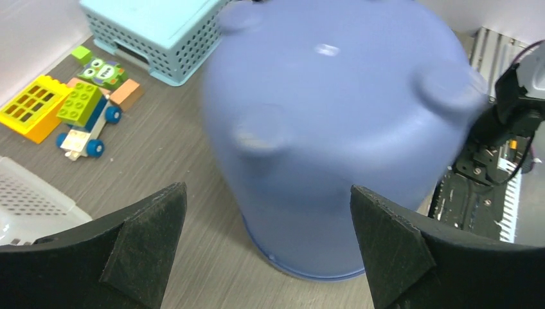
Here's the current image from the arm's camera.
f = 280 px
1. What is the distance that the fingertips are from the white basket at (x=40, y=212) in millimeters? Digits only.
358
